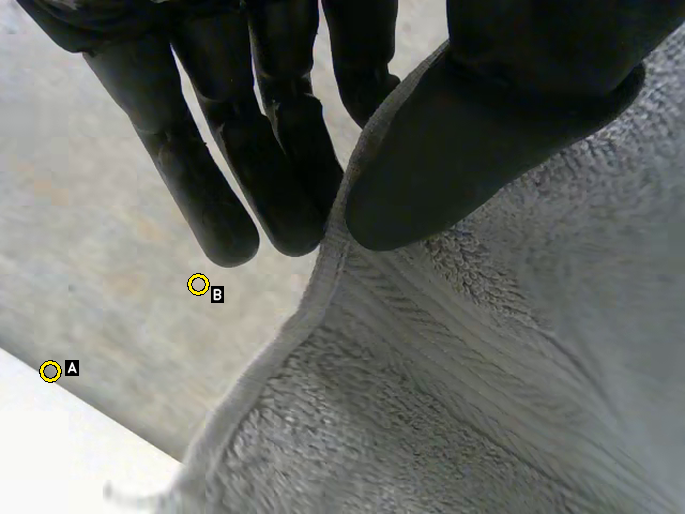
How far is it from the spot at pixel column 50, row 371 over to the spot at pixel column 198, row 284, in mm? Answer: 252
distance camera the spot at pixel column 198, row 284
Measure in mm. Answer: 676
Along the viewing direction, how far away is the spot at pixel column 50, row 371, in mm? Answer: 633
